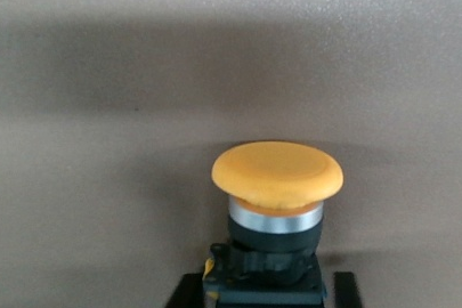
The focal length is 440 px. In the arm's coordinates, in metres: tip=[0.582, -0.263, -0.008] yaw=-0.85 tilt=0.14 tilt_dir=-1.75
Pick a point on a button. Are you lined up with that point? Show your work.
Button: pixel (275, 172)
Spot straight below the gripper: (267, 294)
Offset right in the image ≈ 0.003 m
Offset up in the image ≈ 0.055 m
Image right, in the arm's axes = (cos(yaw), sin(yaw)) = (cos(-0.85), sin(-0.85)) = (0.660, -0.751)
Image up, in the arm's axes = (-sin(yaw), cos(yaw)) = (0.751, 0.660)
Move = offset right × image right + offset up × image up = 0.003 × (0.660, -0.751) + 0.055 × (0.751, 0.660) = (0.043, 0.034) m
New position = tip + move = (0.582, -0.263) + (0.043, 0.034) = (0.625, -0.229) m
Distance to move = √(0.043² + 0.034²) = 0.055 m
Lined up (within 0.02 m)? 0.055 ≥ 0.02, so no
